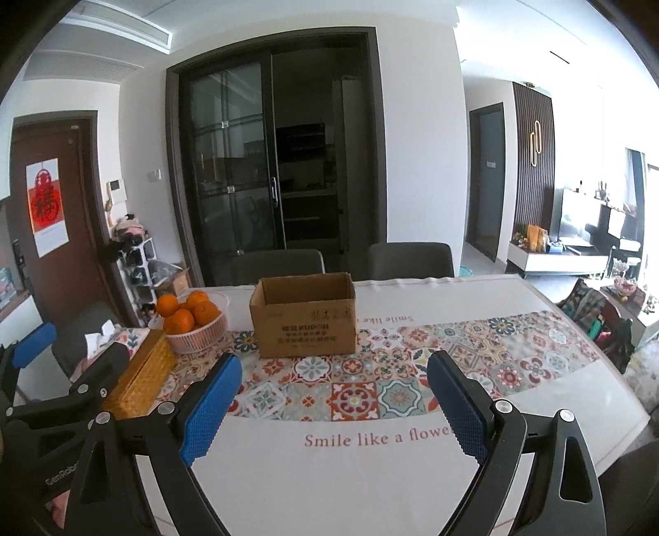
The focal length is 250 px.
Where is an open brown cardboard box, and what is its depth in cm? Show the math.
Pixel: (303, 320)
Endpoints: (251, 318), (356, 312)
Apparent size = sqrt((356 - 251)**2 + (318 - 312)**2) = 105 px
Actual size ~ 23.0 cm
Depth = focal length * actual size / apparent size = 250 * 23.0 / 105 = 54.8 cm
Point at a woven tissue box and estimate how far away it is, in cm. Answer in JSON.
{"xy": [139, 379], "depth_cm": 41.1}
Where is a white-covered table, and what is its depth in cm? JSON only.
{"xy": [329, 473], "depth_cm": 32.9}
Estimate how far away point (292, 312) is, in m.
0.54
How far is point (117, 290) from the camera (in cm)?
158.0
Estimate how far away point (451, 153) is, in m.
1.44
